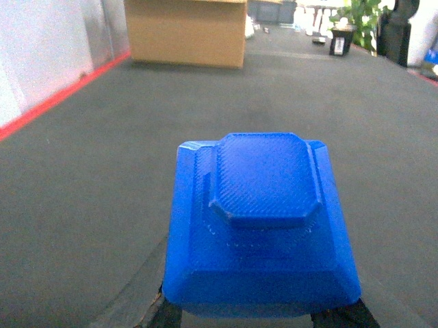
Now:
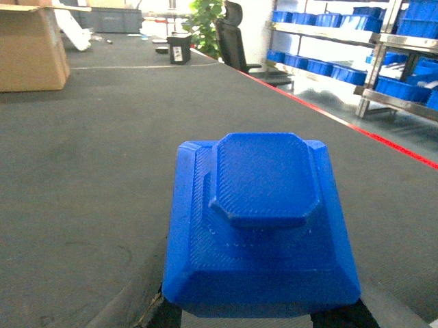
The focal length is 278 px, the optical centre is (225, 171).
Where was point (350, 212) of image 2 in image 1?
out of view
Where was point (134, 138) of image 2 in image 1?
[312, 115]
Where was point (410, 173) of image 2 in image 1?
out of view
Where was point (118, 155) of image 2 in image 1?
[303, 126]
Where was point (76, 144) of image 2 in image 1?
[266, 112]
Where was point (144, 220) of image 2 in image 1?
[339, 179]
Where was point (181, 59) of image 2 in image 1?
[341, 51]
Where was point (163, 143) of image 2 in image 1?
[340, 124]
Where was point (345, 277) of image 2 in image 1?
on the gripper
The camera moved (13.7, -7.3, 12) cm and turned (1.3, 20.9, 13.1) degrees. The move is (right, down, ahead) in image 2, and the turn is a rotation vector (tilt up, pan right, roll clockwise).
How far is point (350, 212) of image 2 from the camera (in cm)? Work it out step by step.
Match in image 1: out of view, so can't triangulate
Depth ≈ 46.0 cm
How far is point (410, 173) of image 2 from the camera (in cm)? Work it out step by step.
Match in image 1: out of view, so can't triangulate
Depth ≈ 58.4 cm
